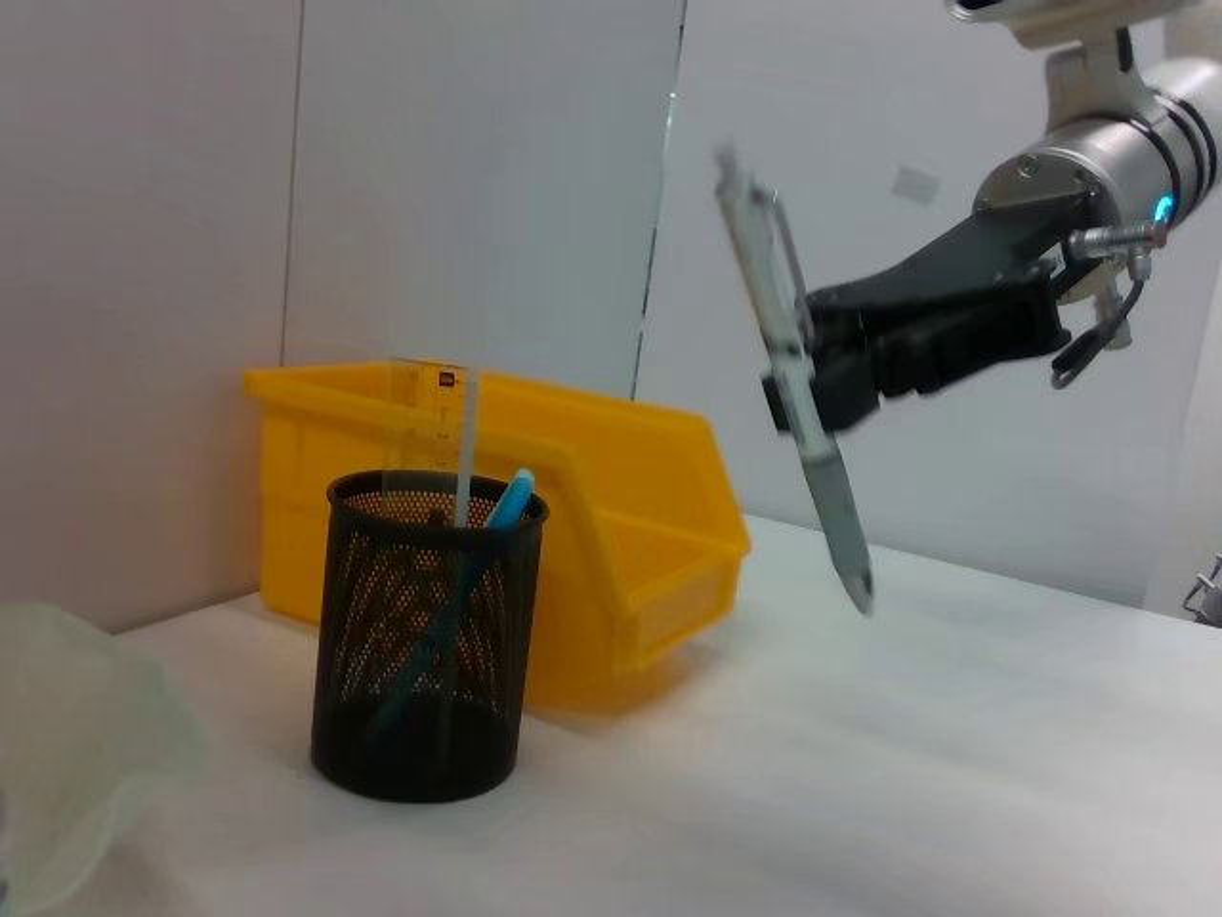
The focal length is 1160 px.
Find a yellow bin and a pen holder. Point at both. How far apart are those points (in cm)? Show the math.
Yellow bin: at (646, 545), depth ≈ 60.0 cm
Pen holder: at (426, 597), depth ≈ 40.6 cm
Difference in the image plane ≈ 8.5 cm
Depth difference = 60.0 - 40.6 = 19.4 cm
Distance = √(difference in the image plane² + depth difference²) = √(8.5² + 19.4²) = 21.2 cm
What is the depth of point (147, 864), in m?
0.37
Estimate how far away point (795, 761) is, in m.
0.49
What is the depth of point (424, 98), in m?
0.65
